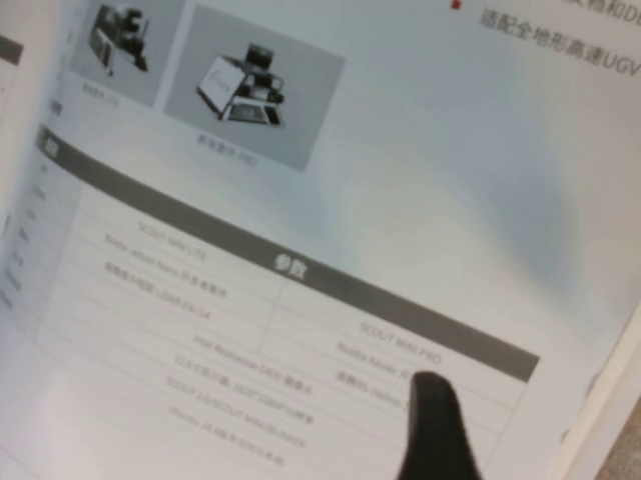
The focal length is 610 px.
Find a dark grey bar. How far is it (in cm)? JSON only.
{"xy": [402, 312], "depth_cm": 16.7}
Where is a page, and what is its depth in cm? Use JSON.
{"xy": [296, 204], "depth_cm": 17.0}
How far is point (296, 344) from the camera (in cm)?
17.4
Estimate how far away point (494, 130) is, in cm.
15.7
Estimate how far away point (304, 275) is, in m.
0.172
